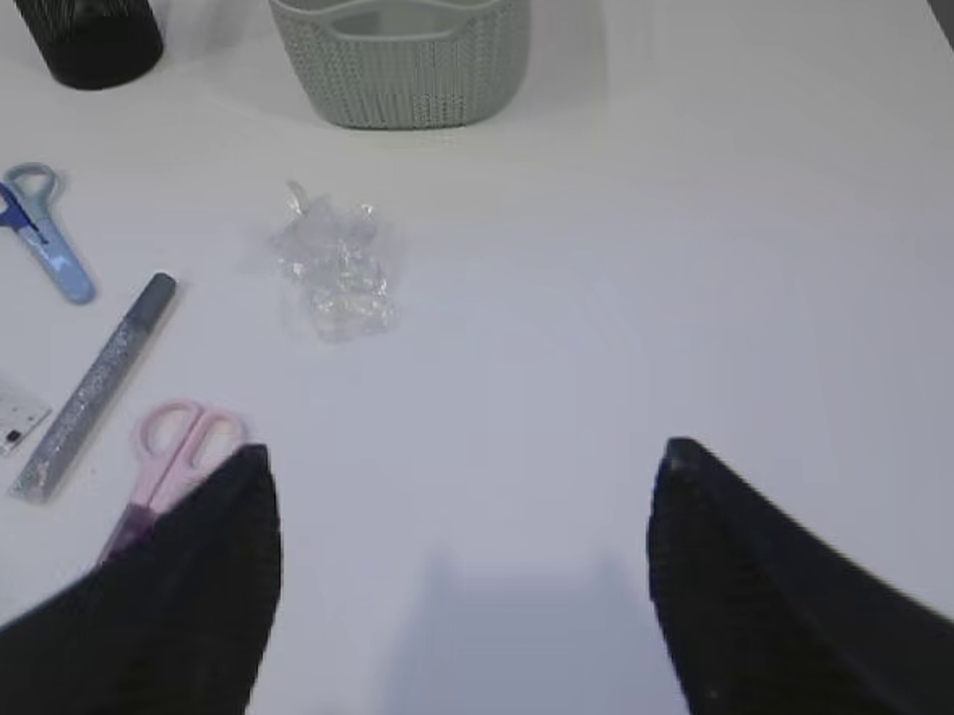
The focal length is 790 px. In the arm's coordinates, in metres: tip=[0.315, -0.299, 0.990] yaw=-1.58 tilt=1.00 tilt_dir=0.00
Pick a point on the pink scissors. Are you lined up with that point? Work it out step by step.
Pink scissors: at (171, 472)
Where the gripper would land, going straight down: (460, 677)
Error right in the picture ≈ -0.133 m
Error up in the picture ≈ 0.090 m
Picture right, in the arm's axes = (cos(yaw), sin(yaw)) = (cos(-1.58), sin(-1.58)) = (-0.009, -1.000)
Picture up, in the arm's axes = (-sin(yaw), cos(yaw)) = (1.000, -0.009)
Move = error right * picture right + error up * picture up = -0.133 * (-0.009, -1.000) + 0.090 * (1.000, -0.009) = (0.091, 0.132) m
Goal = tip + move = (0.315, -0.299) + (0.091, 0.132) = (0.406, -0.167) m
Distance to move = sqrt(0.091^2 + 0.132^2) = 0.160 m
Lined up (within 0.02 m)? 0.160 >= 0.02, so no
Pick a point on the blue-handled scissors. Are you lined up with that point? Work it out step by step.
Blue-handled scissors: at (23, 214)
Where the gripper would land, going straight down: (460, 677)
Error right in the picture ≈ -0.251 m
Error up in the picture ≈ 0.255 m
Picture right, in the arm's axes = (cos(yaw), sin(yaw)) = (cos(-1.58), sin(-1.58)) = (-0.009, -1.000)
Picture up, in the arm's axes = (-sin(yaw), cos(yaw)) = (1.000, -0.009)
Move = error right * picture right + error up * picture up = -0.251 * (-0.009, -1.000) + 0.255 * (1.000, -0.009) = (0.257, 0.249) m
Goal = tip + move = (0.315, -0.299) + (0.257, 0.249) = (0.572, -0.050) m
Distance to move = sqrt(0.257^2 + 0.249^2) = 0.358 m
Lined up (within 0.02 m)? 0.358 >= 0.02, so no
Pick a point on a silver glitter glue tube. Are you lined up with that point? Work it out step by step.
Silver glitter glue tube: at (55, 453)
Where the gripper would land, going straight down: (460, 677)
Error right in the picture ≈ -0.186 m
Error up in the picture ≈ 0.099 m
Picture right, in the arm's axes = (cos(yaw), sin(yaw)) = (cos(-1.58), sin(-1.58)) = (-0.009, -1.000)
Picture up, in the arm's axes = (-sin(yaw), cos(yaw)) = (1.000, -0.009)
Move = error right * picture right + error up * picture up = -0.186 * (-0.009, -1.000) + 0.099 * (1.000, -0.009) = (0.101, 0.185) m
Goal = tip + move = (0.315, -0.299) + (0.101, 0.185) = (0.416, -0.114) m
Distance to move = sqrt(0.101^2 + 0.185^2) = 0.211 m
Lined up (within 0.02 m)? 0.211 >= 0.02, so no
